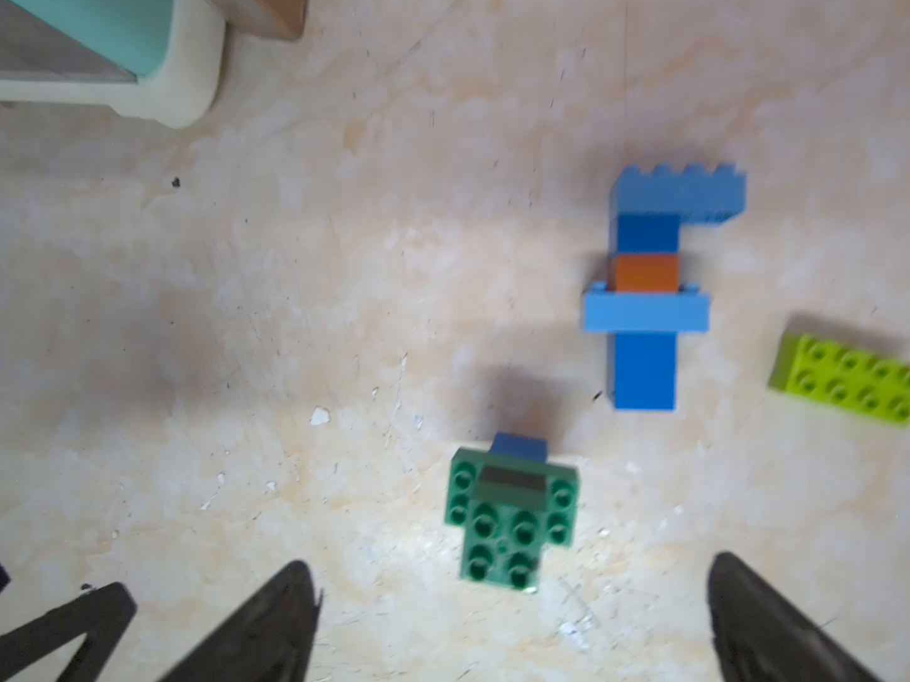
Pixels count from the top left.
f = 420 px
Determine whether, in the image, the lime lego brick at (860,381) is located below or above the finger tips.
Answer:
above
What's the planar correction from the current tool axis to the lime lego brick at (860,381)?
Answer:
18 cm to the right / 3 cm down
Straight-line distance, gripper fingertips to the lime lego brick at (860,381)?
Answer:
around 23 cm
